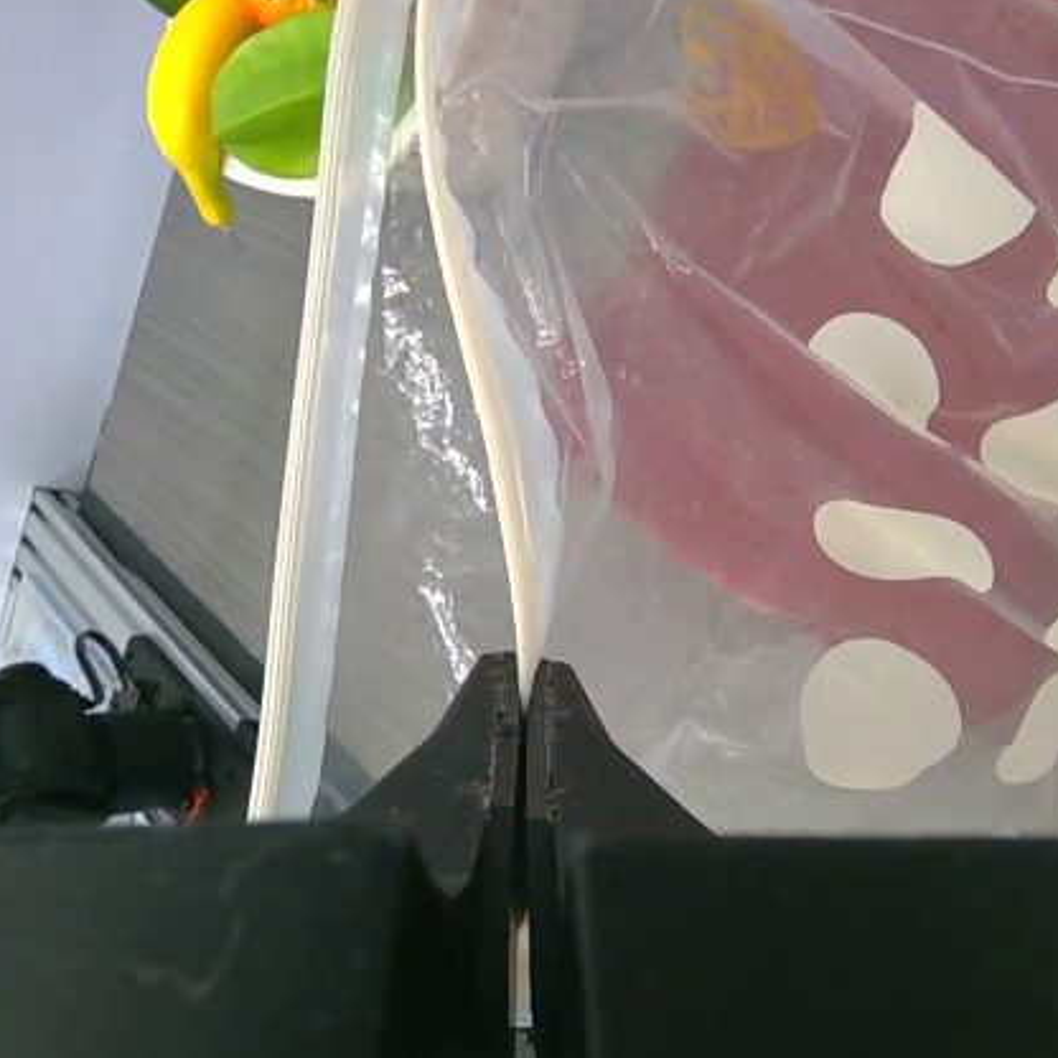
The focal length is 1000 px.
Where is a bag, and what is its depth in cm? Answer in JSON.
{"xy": [863, 319], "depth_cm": 31.2}
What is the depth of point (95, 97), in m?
0.688
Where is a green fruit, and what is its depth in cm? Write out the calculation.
Pixel: (270, 80)
Edge pixels: (260, 169), (276, 25)
Size in the image = sqrt((276 - 260)^2 + (169 - 25)^2) = 145 px
True size: about 5.9 cm
Distance = focal length * true size / size in the image = 1000 * 5.9 / 145 = 40.7 cm
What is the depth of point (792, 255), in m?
0.318
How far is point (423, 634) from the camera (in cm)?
50.6
